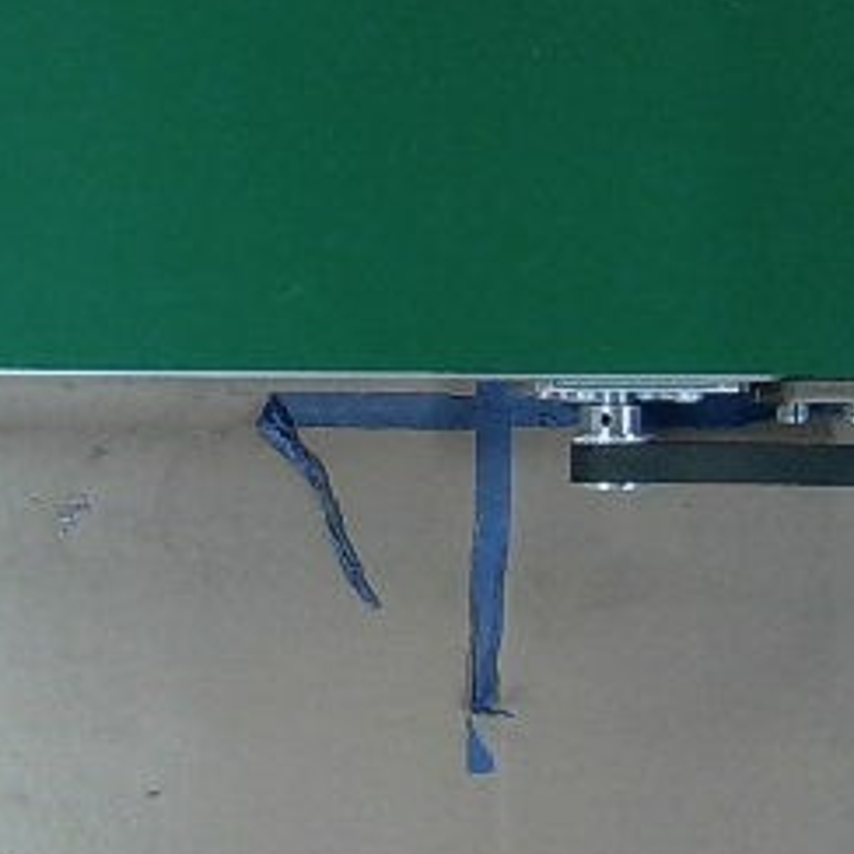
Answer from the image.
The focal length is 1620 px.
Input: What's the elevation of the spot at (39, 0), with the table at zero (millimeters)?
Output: about 71 millimeters
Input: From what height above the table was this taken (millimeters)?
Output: about 458 millimeters
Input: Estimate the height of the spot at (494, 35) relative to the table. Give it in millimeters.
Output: about 71 millimeters
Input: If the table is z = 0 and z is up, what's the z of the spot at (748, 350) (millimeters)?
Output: about 72 millimeters
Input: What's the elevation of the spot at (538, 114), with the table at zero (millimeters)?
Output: about 71 millimeters
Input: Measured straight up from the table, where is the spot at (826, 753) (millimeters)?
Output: about 0 millimeters
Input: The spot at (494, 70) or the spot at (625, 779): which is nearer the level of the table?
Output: the spot at (625, 779)
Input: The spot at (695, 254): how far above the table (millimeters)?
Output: about 72 millimeters
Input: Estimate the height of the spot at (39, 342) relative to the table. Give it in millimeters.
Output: about 73 millimeters
